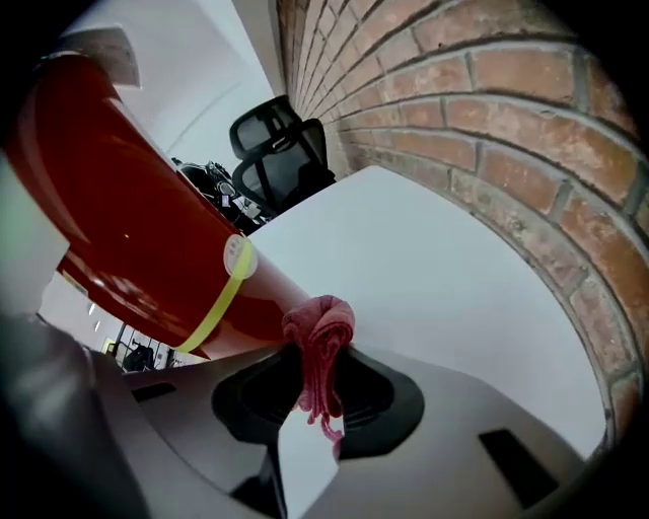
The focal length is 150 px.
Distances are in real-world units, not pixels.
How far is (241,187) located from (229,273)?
2.213 feet

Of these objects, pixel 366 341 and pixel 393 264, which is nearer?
pixel 366 341

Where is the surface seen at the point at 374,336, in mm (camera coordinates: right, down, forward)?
(67, 83, 173)

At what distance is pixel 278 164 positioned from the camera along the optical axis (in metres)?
0.61

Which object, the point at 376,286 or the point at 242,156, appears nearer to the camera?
the point at 376,286

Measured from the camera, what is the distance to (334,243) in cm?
31.2

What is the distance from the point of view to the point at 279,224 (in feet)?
1.70

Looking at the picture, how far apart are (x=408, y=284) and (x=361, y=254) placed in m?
0.10

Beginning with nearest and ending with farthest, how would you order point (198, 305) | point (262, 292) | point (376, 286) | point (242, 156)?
point (198, 305) < point (262, 292) < point (376, 286) < point (242, 156)

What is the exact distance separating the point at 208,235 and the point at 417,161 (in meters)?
0.40

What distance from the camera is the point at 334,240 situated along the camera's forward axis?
0.32 metres

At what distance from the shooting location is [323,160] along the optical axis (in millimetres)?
737

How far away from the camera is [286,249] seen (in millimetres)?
389

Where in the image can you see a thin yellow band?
(219, 299)

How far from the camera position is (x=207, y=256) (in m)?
0.09

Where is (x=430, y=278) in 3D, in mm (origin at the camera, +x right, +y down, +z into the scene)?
(147, 14, 179)

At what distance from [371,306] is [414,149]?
1.108ft

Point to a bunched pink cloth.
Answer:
(319, 350)

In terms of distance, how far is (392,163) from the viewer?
367mm
